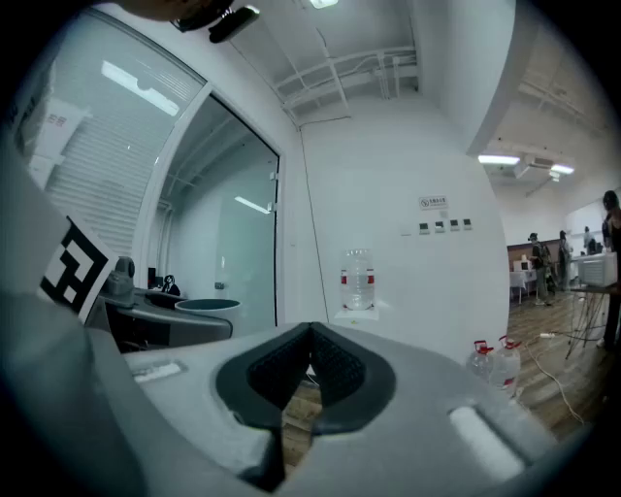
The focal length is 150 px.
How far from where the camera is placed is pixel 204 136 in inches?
76.01

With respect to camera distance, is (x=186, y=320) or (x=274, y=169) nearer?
(x=186, y=320)

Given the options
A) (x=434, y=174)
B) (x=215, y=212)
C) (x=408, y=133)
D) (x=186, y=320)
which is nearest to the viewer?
(x=186, y=320)

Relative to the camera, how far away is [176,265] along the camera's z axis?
2541 mm

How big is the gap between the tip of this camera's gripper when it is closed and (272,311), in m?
1.214

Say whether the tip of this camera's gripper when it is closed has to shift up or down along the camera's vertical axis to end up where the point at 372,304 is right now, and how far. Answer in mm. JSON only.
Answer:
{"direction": "down", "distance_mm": 368}

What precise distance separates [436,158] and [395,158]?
16.13 inches

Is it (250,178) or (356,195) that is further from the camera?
(250,178)

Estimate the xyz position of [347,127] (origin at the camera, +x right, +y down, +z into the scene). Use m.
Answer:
(0.434, -1.435, 1.430)

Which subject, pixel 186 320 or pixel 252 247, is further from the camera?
pixel 252 247

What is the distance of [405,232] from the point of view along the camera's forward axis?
109.3 centimetres

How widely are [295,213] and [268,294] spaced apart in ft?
2.806

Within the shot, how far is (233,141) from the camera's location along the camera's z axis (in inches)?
80.21

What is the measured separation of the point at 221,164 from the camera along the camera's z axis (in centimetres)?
211.2

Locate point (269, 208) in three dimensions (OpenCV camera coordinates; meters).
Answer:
(-0.392, -0.368, 1.303)

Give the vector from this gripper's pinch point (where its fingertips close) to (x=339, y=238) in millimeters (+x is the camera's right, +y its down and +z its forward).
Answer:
(259, -139, 1208)

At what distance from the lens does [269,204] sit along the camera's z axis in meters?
1.317

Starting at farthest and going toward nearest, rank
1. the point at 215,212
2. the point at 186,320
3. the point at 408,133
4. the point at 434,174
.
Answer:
the point at 215,212 > the point at 408,133 > the point at 434,174 > the point at 186,320

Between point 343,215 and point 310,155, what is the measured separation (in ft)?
2.946

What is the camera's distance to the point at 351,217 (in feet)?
4.241

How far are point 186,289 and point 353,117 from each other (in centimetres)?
379.6

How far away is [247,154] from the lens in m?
1.682

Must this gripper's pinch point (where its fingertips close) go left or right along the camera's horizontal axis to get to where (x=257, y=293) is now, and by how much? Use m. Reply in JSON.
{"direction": "left", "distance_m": 0.482}

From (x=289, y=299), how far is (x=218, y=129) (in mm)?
2825

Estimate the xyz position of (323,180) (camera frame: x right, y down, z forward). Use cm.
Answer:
(12.8, -71.7, 146.1)

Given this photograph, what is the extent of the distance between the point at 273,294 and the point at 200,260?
1.654 metres

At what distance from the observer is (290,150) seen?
1533 mm
